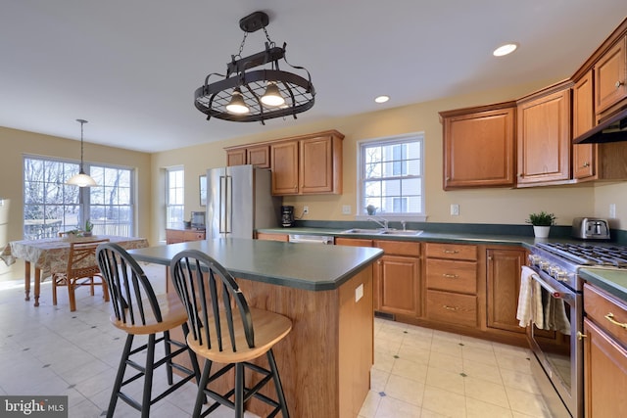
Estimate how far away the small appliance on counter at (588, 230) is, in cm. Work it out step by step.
Edge pixels: (572, 228), (609, 228)
Actual span: about 30.1 cm
Apparent span = 609 - 572 = 37 px
Focal length: about 270 px
Depth = focal length * actual span / apparent span = 270 * 30.1 / 37 = 219.6 cm
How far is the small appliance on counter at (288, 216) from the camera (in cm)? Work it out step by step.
Edge pixels: (287, 205), (288, 227)
Actual span: about 33.1 cm
Apparent span = sqrt((288 - 287)^2 + (227 - 205)^2) = 22 px
Depth = focal length * actual span / apparent span = 270 * 33.1 / 22 = 406.2 cm
